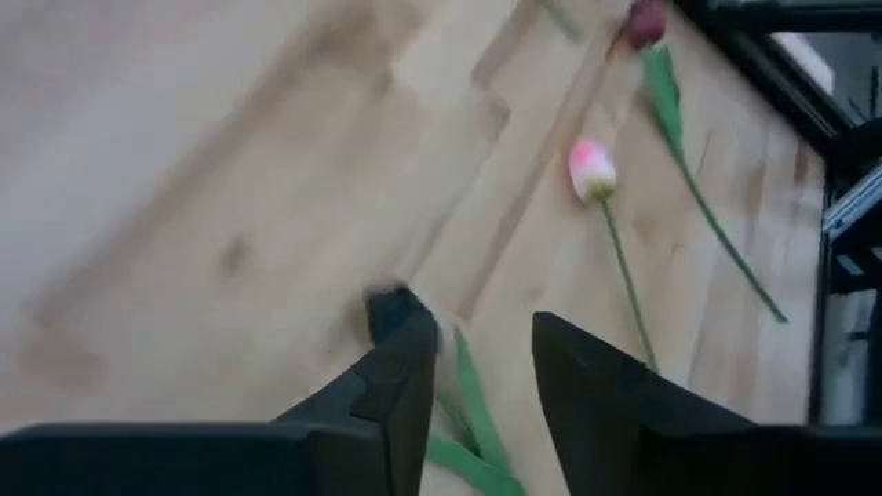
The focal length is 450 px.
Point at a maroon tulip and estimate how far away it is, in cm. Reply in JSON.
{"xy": [644, 29], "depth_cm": 40.5}
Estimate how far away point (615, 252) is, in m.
0.34
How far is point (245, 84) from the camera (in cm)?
24.8
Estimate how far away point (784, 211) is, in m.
0.46
